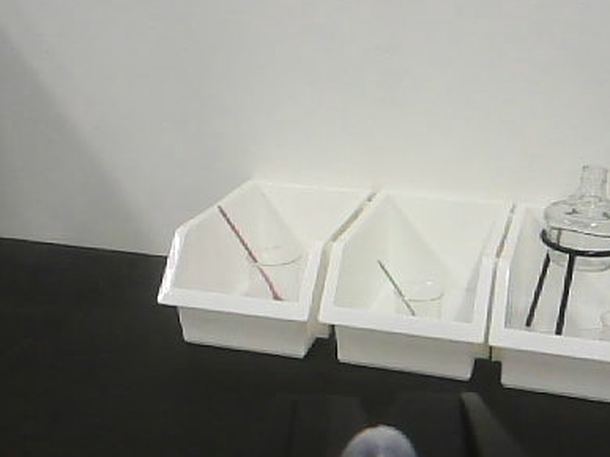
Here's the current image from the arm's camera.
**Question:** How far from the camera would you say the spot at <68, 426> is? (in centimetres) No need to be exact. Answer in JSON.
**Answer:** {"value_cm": 66}

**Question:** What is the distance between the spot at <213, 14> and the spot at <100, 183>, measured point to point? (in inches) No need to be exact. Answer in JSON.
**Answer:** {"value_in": 11}

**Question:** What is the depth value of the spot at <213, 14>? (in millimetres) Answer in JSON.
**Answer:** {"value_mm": 881}

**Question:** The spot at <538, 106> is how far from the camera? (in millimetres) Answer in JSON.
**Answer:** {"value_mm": 795}

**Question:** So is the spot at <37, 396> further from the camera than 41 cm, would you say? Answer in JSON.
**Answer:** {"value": true}

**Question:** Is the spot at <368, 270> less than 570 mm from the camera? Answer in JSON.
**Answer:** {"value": false}

